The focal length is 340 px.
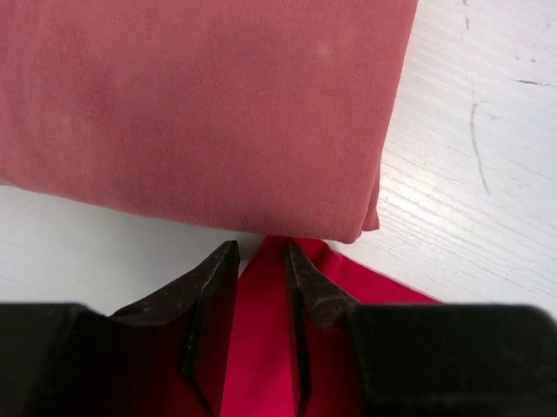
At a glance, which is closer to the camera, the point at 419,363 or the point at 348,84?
the point at 419,363

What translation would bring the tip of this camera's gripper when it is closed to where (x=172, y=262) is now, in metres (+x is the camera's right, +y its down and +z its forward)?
(-0.039, 0.006, 0.004)

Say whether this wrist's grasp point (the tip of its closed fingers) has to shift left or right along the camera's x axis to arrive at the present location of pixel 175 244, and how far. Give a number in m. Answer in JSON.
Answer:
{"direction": "left", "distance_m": 0.038}

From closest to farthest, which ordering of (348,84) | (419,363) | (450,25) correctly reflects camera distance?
1. (419,363)
2. (348,84)
3. (450,25)

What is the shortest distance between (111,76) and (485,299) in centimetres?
18.1

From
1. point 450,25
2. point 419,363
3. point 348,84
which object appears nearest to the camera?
point 419,363

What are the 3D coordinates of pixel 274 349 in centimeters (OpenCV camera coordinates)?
(0.1, 6.5, 16.0)

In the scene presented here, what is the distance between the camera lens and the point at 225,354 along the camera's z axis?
0.398ft

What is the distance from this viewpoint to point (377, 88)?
0.108m

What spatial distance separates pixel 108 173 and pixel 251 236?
0.065 metres

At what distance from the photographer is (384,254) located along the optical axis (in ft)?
0.505

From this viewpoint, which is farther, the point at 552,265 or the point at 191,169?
the point at 552,265

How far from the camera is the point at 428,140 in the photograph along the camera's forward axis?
0.144m

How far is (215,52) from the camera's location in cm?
10.9

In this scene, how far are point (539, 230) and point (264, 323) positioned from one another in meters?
0.132

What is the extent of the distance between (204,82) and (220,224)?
0.155ft

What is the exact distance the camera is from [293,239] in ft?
0.495

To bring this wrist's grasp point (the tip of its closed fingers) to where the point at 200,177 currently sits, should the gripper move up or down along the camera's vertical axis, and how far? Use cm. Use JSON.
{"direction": "up", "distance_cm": 2.8}

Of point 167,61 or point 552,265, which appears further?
point 552,265

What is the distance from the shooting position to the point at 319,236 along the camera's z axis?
12.1 centimetres

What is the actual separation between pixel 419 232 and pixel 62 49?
0.153m

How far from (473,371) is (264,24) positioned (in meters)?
0.109

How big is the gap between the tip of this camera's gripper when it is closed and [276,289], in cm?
2.1

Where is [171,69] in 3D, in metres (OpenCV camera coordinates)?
(-0.032, -0.046, 0.110)

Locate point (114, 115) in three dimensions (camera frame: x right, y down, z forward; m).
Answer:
(-0.051, -0.031, 0.110)

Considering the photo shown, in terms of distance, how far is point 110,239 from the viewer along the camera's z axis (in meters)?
0.151

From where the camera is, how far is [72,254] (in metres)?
0.153
